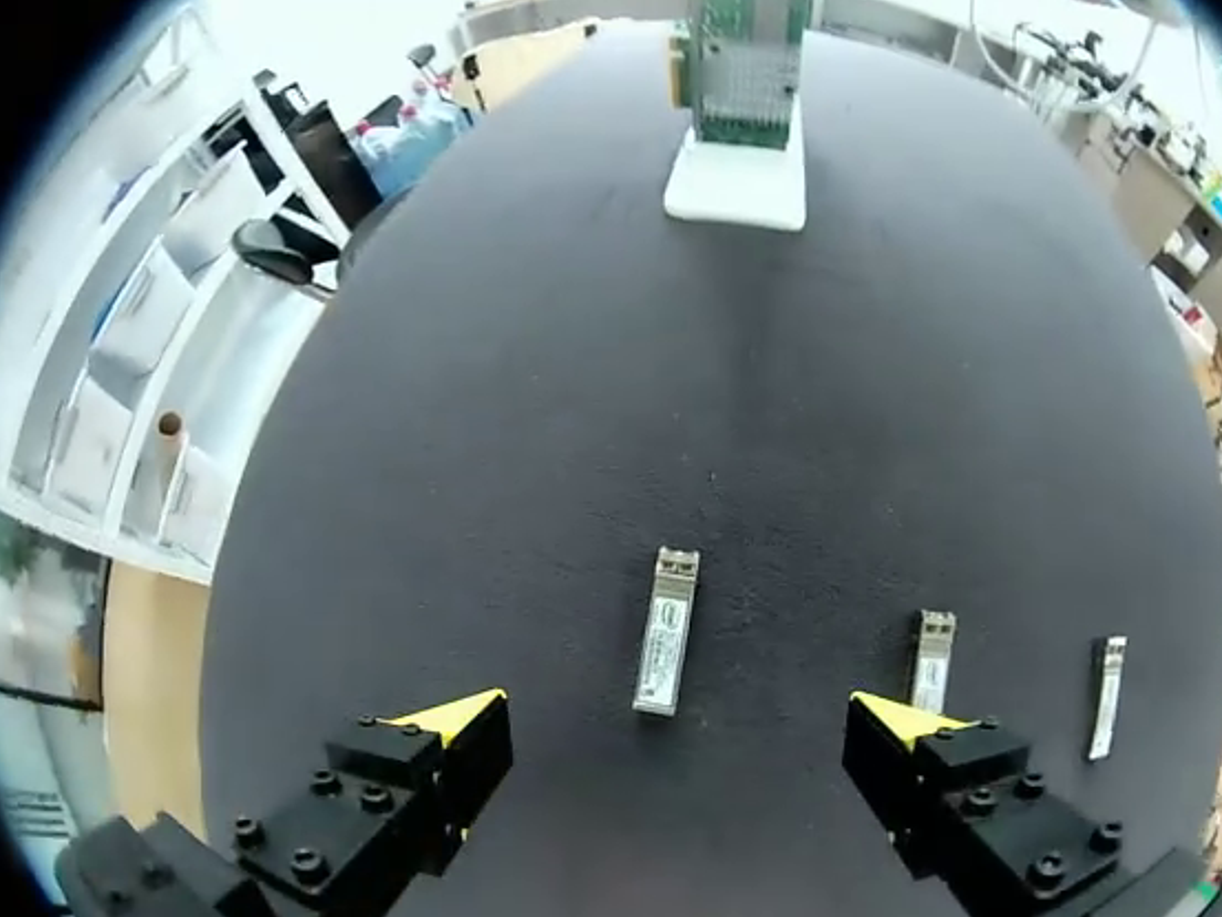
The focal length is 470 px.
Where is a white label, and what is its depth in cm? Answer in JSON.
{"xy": [666, 619], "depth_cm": 15.4}
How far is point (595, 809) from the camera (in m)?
0.138
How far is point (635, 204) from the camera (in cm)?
22.5
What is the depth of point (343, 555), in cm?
16.9
